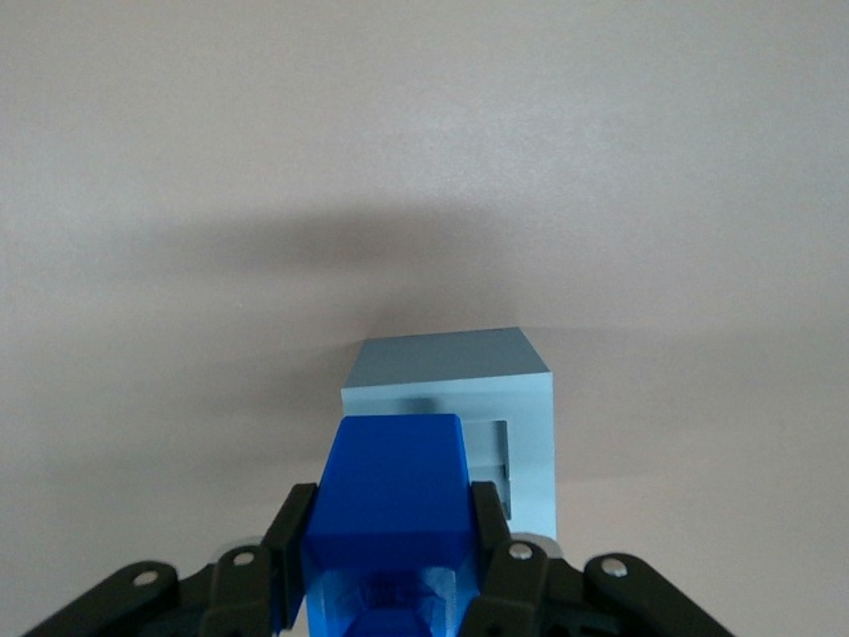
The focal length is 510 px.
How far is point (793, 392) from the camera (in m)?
0.307
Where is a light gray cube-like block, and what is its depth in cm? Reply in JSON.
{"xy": [484, 377], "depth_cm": 22.0}
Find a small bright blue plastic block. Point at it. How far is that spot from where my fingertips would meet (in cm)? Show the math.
Where the fingertips would meet: at (398, 495), depth ≈ 15.5 cm
Small bright blue plastic block: at (388, 547), depth ≈ 12.3 cm
Forward = object depth - fingertip depth = 12.3 - 15.5 = -3.2 cm
Right of the fingertips ≈ 0.0 cm
Down from the fingertips ≈ 0.2 cm
Distance = sqrt(forward^2 + right^2 + down^2) = sqrt((-3.2)^2 + 0.0^2 + 0.2^2) = 3.2 cm
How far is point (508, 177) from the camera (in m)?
0.280
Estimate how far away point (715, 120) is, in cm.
27.5
